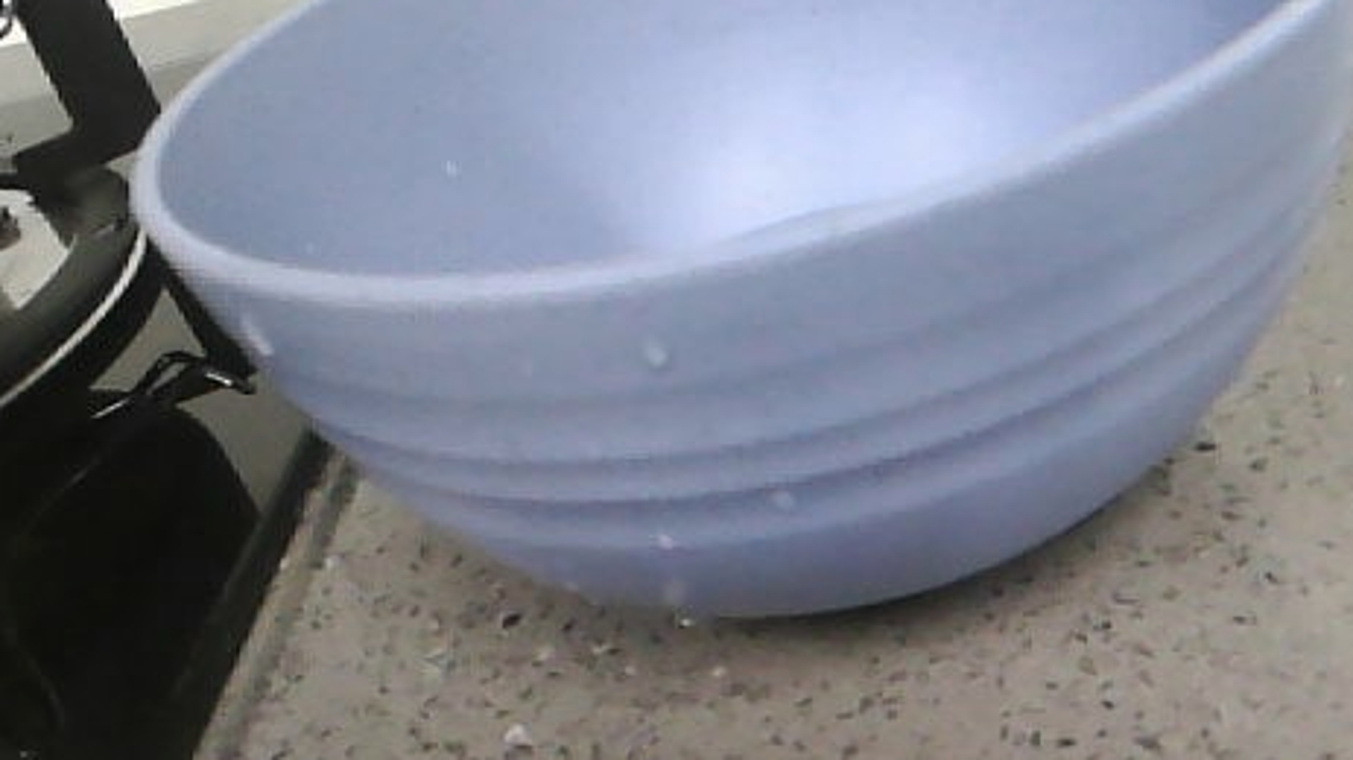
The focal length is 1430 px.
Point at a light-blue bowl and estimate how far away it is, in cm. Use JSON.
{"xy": [848, 65], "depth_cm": 25.9}
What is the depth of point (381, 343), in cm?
13.3
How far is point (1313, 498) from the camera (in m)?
0.191
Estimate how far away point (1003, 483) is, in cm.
15.2
